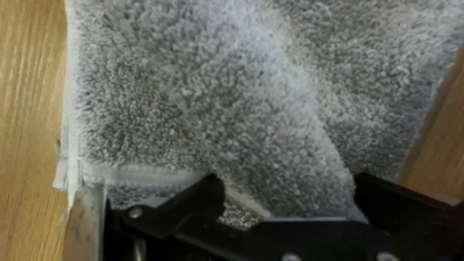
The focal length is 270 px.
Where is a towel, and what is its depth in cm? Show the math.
Position in the image: (202, 94)
Edges: (63, 114), (426, 114)
Apparent span = 426 - 63 = 363 px
Actual span ~ 17.5 cm
Distance = focal length * actual span / apparent span = 270 * 17.5 / 363 = 13.0 cm
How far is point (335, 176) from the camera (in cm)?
12.1
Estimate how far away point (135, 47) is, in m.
0.12
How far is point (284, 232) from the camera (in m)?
0.08
